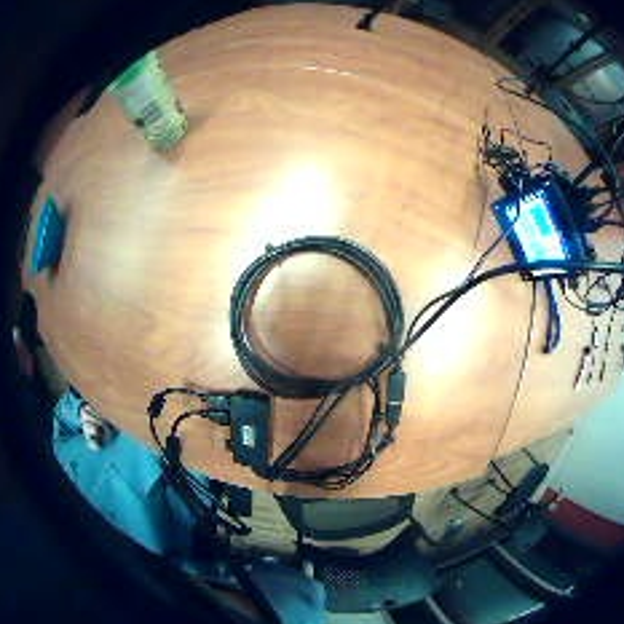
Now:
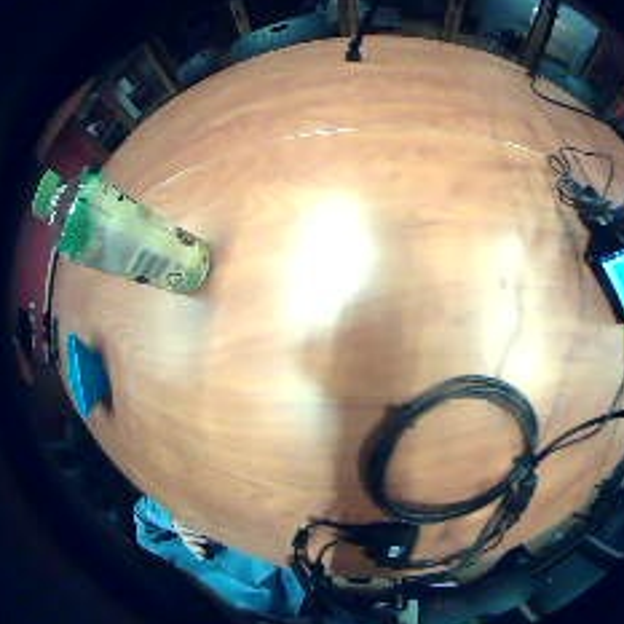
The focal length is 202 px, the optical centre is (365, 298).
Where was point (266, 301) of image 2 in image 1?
[212, 157]
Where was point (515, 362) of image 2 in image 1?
[391, 250]
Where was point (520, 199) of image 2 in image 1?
[439, 144]
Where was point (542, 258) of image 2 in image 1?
[444, 188]
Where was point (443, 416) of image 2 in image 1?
[313, 268]
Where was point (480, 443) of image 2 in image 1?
[345, 312]
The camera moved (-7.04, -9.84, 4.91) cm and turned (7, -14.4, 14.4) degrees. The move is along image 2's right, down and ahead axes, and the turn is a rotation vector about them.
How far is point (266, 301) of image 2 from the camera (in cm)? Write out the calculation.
Match in image 1: (212, 157)
Lens distortion: too large to triangulate
Depth ~ 17.2 cm
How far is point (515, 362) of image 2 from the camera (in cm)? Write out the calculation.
Match in image 1: (391, 250)
Lens distortion: too large to triangulate
Depth ~ 15.5 cm
